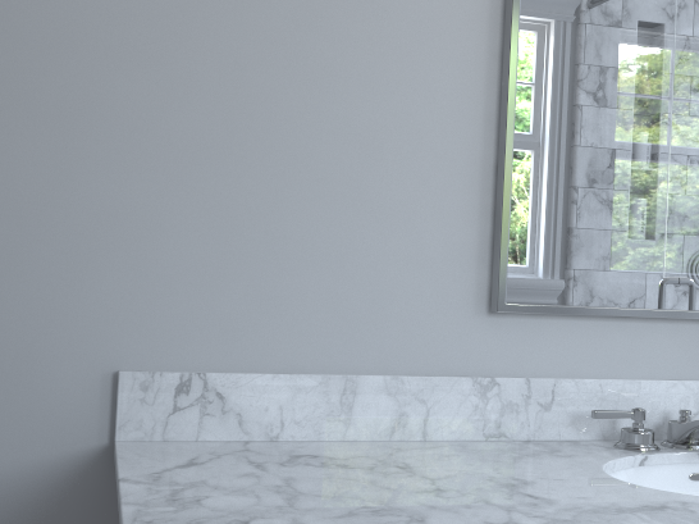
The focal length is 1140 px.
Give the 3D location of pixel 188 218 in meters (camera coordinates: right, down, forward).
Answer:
(-0.26, -0.07, 1.86)

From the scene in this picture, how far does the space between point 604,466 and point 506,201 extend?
0.48m

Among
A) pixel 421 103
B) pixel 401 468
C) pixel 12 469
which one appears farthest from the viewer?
pixel 421 103

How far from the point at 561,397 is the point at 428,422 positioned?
0.81 feet

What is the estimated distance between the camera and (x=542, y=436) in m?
1.97

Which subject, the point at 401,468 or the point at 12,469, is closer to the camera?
the point at 401,468

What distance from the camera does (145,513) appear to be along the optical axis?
4.42 feet

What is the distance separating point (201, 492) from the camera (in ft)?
4.81

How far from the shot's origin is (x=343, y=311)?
1.91 metres

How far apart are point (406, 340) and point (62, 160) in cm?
63

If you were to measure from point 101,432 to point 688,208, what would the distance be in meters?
1.08

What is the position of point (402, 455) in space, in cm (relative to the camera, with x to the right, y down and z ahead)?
(8, 30, 178)

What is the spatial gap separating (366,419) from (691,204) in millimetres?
708

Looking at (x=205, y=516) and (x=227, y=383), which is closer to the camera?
(x=205, y=516)

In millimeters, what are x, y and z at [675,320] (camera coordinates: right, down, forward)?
(599, 109, 2044)

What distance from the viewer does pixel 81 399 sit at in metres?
1.83

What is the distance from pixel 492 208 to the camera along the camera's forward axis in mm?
1966

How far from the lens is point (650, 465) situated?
6.16ft

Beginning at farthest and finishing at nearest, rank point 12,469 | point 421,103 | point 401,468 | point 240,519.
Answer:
point 421,103 > point 12,469 > point 401,468 > point 240,519

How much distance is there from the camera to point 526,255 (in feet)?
6.41

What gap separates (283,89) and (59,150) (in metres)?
0.36

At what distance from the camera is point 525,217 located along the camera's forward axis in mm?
1952

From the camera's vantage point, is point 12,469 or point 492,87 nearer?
point 12,469
